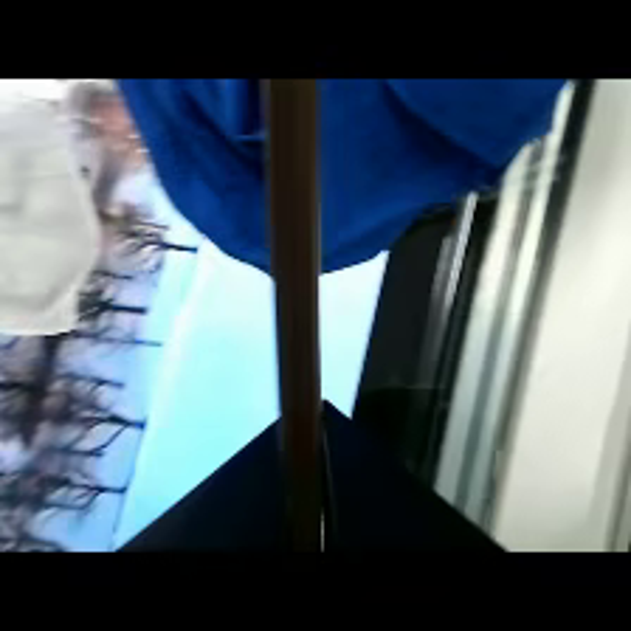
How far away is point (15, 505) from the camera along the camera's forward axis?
1.251 ft

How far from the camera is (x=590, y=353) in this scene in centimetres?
42.5

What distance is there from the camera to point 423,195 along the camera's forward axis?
35.0 cm

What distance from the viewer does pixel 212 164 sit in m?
0.363

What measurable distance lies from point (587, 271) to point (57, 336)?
1.055ft

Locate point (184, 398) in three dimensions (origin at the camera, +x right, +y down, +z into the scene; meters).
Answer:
(-0.064, 0.042, 0.392)

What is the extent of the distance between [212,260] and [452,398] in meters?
0.167

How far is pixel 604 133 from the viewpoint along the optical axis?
420 mm

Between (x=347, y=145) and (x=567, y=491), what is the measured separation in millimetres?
261

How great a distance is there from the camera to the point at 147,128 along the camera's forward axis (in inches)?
14.30

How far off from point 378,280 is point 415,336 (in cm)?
4.1

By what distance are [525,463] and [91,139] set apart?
325 millimetres

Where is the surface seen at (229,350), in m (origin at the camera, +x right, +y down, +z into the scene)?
(-0.038, 0.014, 0.394)

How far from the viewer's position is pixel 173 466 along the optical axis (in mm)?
391

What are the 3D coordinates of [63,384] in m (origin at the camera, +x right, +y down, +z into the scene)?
(-0.131, 0.033, 0.383)

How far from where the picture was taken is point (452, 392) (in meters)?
0.415

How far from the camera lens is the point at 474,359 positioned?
0.416m

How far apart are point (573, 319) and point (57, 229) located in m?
0.314
